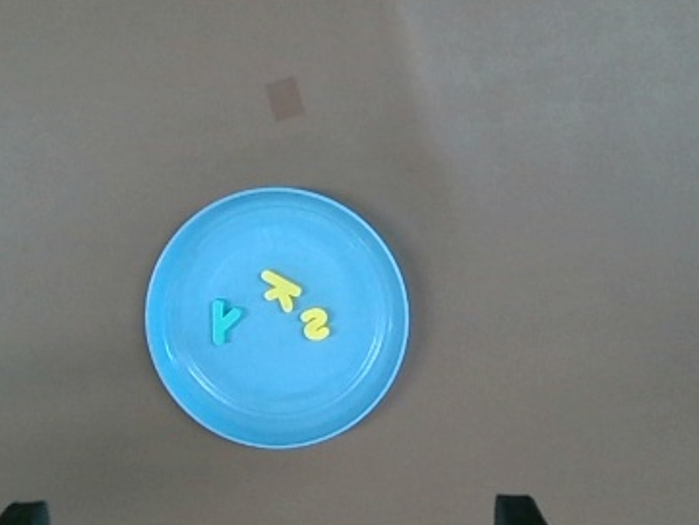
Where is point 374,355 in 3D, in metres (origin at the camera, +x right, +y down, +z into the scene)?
(0.019, 0.071, 0.581)

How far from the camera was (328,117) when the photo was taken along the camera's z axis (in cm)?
57.4

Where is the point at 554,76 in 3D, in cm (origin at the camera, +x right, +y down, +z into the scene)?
(15.7, -14.3, 57.4)

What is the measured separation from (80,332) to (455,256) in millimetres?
300

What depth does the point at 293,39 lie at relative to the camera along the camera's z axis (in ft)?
1.862

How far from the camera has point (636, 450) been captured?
23.70 inches

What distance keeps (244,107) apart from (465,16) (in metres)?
0.183

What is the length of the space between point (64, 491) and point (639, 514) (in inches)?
18.00

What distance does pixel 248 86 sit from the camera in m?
0.571

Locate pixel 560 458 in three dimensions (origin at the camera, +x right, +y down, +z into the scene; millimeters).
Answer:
(165, 153, 602)

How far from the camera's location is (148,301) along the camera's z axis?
0.560 metres

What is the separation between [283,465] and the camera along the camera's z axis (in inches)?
23.58

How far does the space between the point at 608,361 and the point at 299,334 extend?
242mm

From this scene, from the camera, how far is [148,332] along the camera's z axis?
56.3 cm

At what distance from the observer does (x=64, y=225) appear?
57.9 cm

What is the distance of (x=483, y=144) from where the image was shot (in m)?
0.578

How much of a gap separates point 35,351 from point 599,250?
0.449 meters

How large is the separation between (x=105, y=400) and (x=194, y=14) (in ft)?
1.015
